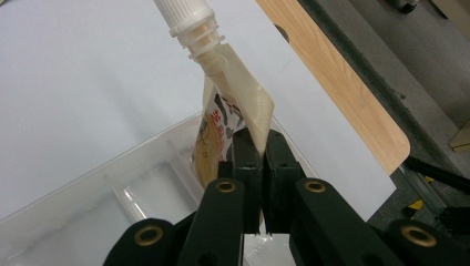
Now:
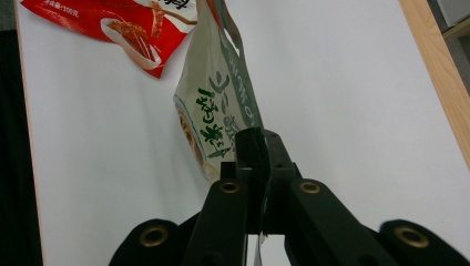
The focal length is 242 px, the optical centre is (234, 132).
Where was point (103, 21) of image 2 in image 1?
out of view
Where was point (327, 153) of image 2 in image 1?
[96, 22]
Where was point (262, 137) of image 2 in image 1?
on the gripper
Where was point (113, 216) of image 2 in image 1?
out of view
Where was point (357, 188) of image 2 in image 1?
[139, 48]
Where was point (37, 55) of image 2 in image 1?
out of view
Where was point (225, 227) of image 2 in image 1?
on the gripper
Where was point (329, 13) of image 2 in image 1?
out of view
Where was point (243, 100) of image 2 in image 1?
moved
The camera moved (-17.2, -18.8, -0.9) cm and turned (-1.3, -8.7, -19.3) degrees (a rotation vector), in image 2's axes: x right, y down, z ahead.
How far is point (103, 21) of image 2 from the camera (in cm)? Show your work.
Match in image 1: out of view, so can't triangulate
Estimated depth ≈ 24.8 cm
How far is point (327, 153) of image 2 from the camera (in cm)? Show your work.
Match in image 1: (96, 22)
Lens distortion: small
With the camera's turn undone = (96, 22) rotated by (1.3, 8.7, 19.3) degrees = (181, -10)
Disparity in y = -10 - 153 = -163 px
Pixels from centre = -10 - 132 = -142 px
Depth = (focal length · move down - pixels from centre · move ahead) / disparity = (242 · (-18.8) - (-142) · (-0.9)) / (-163) = (-4549.6 - 127.8) / (-163) = -4677.4 / (-163) = 28.7 cm
